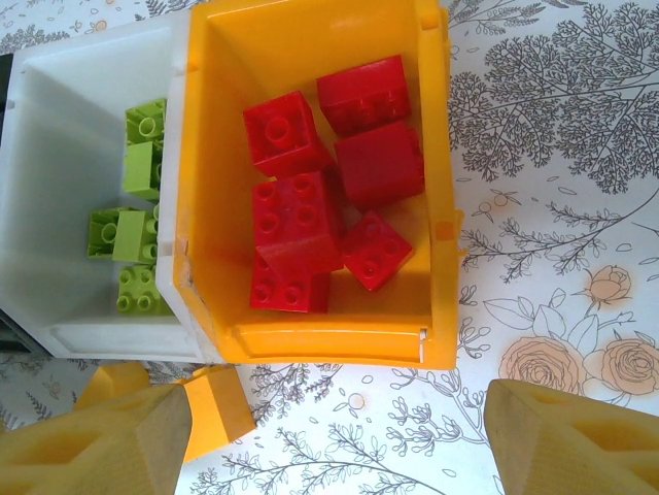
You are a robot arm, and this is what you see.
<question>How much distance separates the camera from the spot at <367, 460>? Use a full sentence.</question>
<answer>Measured from the camera, the spot at <367, 460> is 0.218 meters away.</answer>
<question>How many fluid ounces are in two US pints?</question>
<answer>Two US pints hold 32 US fluid ounces.</answer>
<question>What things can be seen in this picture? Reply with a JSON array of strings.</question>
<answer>["yellow-orange bin", "white bin", "red toy bricks", "green toy bricks", "orange toy bricks", "cloth with a plant and flower print", "yellow gripper fingers"]</answer>
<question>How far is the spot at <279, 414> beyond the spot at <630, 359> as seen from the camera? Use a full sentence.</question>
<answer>How much farther the spot at <279, 414> is than the spot at <630, 359> from the camera: 0.044 meters.</answer>
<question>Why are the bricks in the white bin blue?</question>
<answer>They aren't blue; the bricks in the white bin are lime green.</answer>
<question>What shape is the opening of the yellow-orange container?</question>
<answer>Roughly rectangular</answer>
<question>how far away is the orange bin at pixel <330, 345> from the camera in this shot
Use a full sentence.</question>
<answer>By my estimate, the orange bin at pixel <330, 345> is 0.196 meters from the camera.</answer>
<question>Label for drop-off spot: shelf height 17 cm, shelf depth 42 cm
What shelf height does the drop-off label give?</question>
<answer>The label gives a shelf height of 17 cm.</answer>
